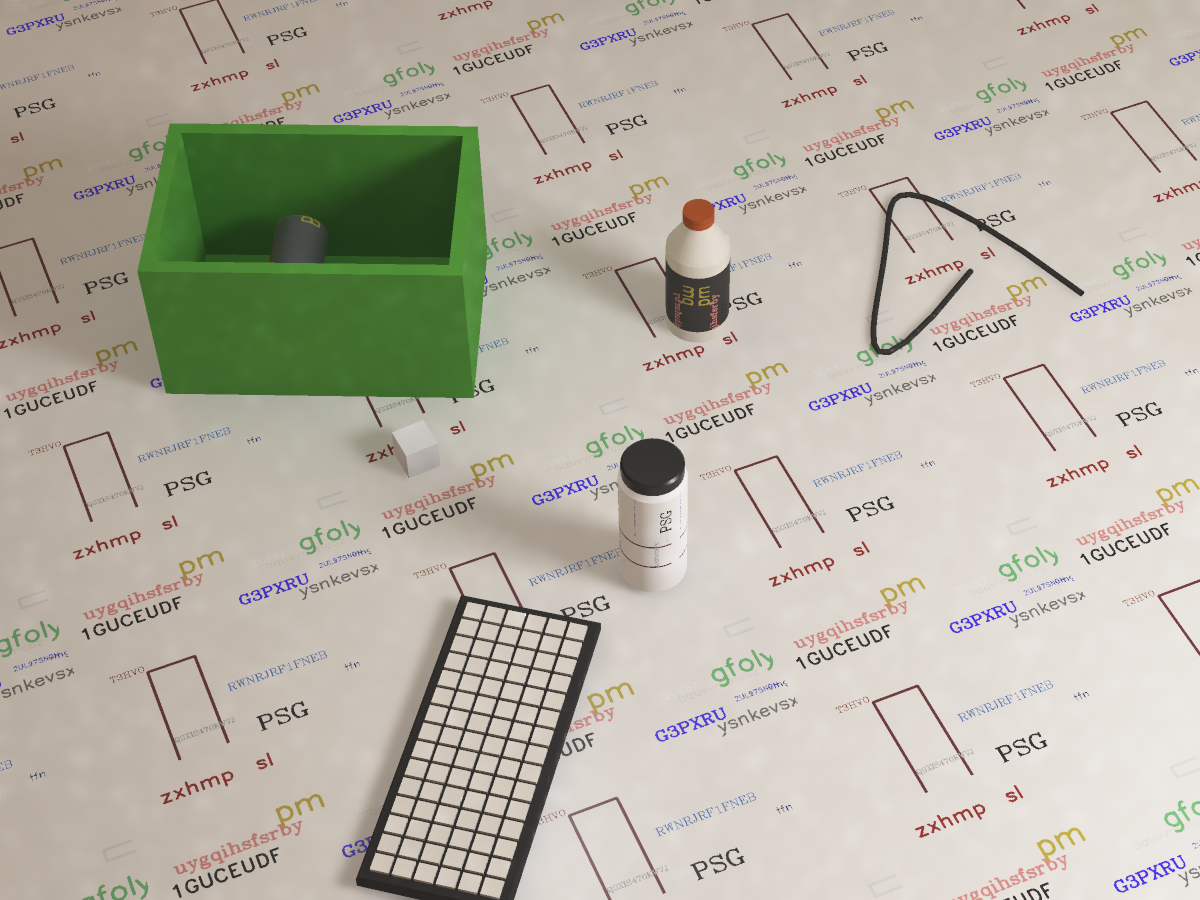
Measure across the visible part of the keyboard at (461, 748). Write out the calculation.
Real size ≈ 13.1 cm
Opposite edges: (410, 732), (552, 777)
Size in the image = √((552 - 410)² + (777 - 732)²) = 149 px
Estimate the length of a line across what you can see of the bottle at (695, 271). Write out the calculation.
Real size ≈ 6.0 cm
Opposite edges: (666, 271), (729, 271)
Size in the image = 729 - 666 = 63 px
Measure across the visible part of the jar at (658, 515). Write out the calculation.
Real size ≈ 5.9 cm
Opposite edges: (619, 515), (686, 515)
Size in the image = 686 - 619 = 67 px
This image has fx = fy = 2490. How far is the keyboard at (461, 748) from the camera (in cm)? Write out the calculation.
Depth = focal length · real size / size in the image = 2490 · 13.1 / 149 = 218.9 cm
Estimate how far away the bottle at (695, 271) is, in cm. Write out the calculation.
Depth = focal length · real size / size in the image = 2490 · 6.0 / 63 = 237.1 cm
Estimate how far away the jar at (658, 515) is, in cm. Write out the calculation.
Depth = focal length · real size / size in the image = 2490 · 5.9 / 67 = 219.3 cm
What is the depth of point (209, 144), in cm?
241.8
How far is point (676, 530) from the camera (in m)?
2.19
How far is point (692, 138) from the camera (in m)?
2.63
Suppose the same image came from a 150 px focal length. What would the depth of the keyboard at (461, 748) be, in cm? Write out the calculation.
Depth = focal length · real size / size in the image = 150 · 13.1 / 149 = 13.2 cm
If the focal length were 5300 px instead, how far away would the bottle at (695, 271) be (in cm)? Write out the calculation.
Depth = focal length · real size / size in the image = 5300 · 6.0 / 63 = 504.8 cm
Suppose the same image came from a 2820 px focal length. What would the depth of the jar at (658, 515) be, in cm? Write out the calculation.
Depth = focal length · real size / size in the image = 2820 · 5.9 / 67 = 248.3 cm
